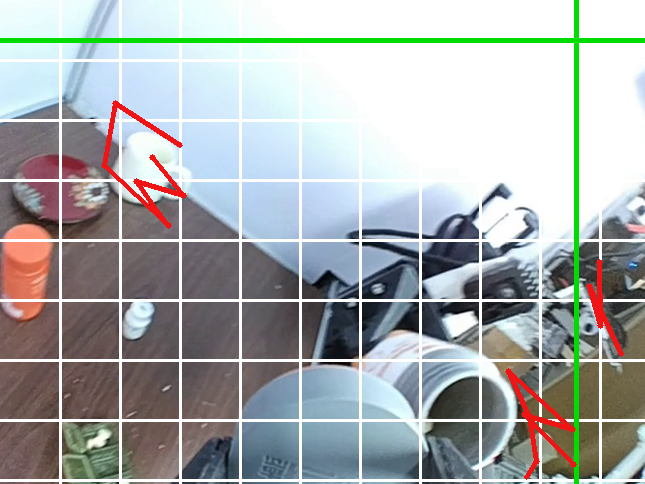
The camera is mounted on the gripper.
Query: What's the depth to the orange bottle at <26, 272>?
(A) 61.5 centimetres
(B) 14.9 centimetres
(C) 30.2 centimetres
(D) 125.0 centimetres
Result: (C)
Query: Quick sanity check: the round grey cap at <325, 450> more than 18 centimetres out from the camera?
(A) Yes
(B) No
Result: (B)
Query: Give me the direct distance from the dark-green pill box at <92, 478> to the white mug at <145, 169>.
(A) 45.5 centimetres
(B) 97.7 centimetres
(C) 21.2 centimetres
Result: (A)
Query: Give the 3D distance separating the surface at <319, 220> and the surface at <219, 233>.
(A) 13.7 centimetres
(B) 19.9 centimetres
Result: (B)
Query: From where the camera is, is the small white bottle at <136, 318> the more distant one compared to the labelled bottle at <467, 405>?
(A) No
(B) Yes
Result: (B)
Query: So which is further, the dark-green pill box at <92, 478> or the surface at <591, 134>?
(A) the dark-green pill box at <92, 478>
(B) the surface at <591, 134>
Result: (B)
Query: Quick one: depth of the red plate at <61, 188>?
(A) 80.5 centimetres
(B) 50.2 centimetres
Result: (B)
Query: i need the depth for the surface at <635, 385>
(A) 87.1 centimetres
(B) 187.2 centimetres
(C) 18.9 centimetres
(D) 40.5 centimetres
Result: (B)
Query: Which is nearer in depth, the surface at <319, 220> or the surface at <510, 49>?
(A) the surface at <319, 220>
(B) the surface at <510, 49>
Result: (B)
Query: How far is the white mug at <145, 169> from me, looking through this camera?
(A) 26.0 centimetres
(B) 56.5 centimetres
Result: (B)
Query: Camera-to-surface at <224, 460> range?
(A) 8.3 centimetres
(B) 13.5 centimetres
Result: (A)
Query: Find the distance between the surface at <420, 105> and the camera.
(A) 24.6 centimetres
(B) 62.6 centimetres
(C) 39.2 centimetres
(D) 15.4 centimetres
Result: (B)
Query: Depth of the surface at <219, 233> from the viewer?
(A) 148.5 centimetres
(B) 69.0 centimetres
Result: (B)
